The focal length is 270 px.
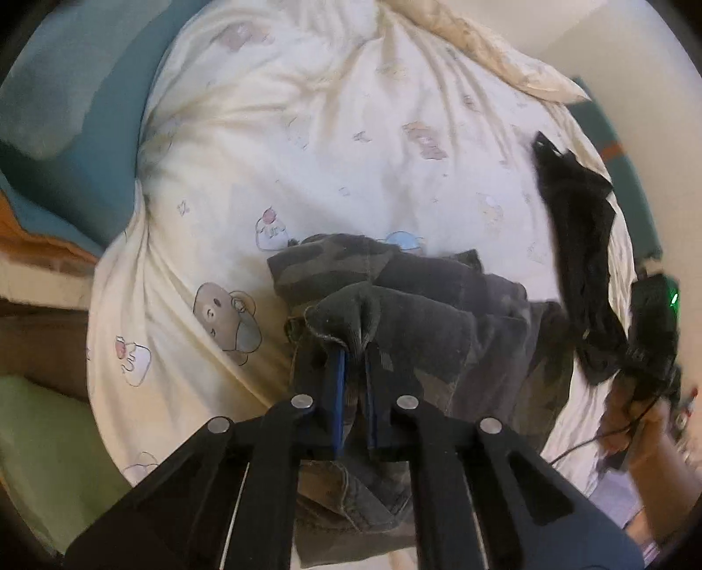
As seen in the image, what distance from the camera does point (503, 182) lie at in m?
0.358

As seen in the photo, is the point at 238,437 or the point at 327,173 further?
the point at 327,173

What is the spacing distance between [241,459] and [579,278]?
1.820 feet

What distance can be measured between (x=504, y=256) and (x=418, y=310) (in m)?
0.249

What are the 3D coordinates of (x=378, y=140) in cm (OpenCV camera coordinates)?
(3.1, -16.0, 26.8)

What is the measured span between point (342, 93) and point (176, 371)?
316mm

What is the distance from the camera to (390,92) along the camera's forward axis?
0.302 meters

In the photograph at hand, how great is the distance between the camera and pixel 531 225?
36.6 centimetres

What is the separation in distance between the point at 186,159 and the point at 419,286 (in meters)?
0.186

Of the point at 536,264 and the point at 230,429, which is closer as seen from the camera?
the point at 230,429

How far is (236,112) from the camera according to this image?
16.3 cm

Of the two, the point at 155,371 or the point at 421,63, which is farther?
the point at 421,63

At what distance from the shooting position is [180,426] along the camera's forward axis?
13.6cm

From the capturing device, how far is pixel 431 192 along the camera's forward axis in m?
0.286

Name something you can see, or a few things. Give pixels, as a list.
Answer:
- pants [439, 307]

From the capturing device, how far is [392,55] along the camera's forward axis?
33.1 centimetres

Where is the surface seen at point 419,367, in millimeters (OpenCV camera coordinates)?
(40, 47, 148)

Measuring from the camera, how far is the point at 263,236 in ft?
0.595
